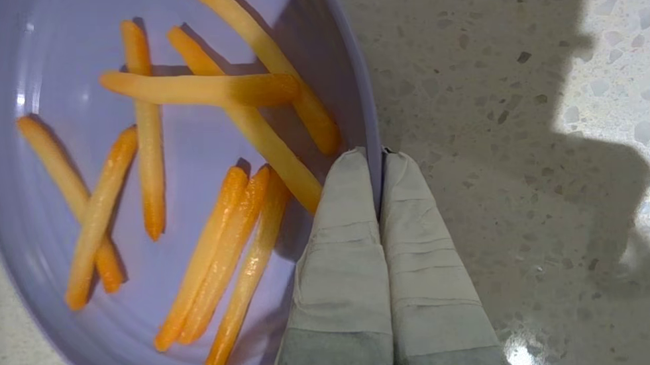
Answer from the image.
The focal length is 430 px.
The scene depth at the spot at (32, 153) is 20.6 cm.
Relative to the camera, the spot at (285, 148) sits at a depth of 14.5 cm.
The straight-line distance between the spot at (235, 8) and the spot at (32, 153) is 13.0 cm.
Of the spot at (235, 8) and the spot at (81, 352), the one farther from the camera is the spot at (81, 352).
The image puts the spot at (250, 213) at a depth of 15.9 cm.
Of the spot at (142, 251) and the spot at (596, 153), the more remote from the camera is the spot at (142, 251).
